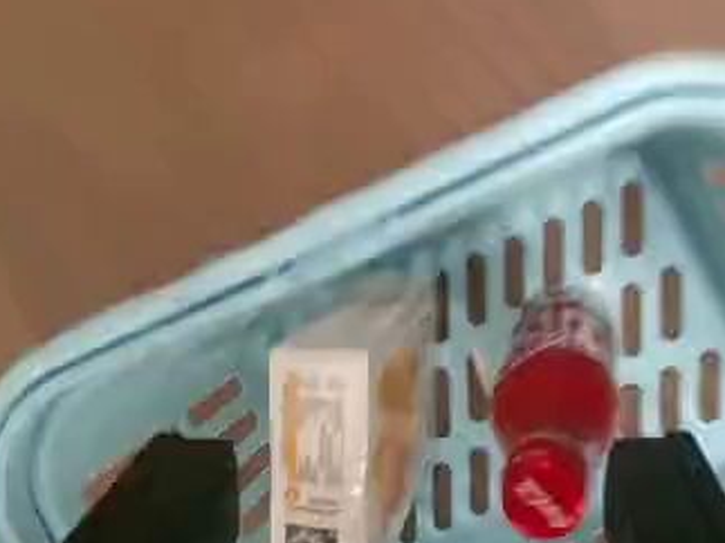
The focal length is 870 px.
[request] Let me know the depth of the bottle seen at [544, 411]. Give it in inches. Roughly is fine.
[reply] 12 inches.
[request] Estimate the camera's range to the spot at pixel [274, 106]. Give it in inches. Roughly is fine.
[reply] 18 inches.
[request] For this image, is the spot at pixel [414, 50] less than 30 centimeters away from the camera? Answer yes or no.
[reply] No.
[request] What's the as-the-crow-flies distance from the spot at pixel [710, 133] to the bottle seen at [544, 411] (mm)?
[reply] 116 millimeters.
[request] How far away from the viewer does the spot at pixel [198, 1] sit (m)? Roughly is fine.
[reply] 0.46 meters.
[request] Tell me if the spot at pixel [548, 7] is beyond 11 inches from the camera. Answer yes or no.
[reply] Yes.
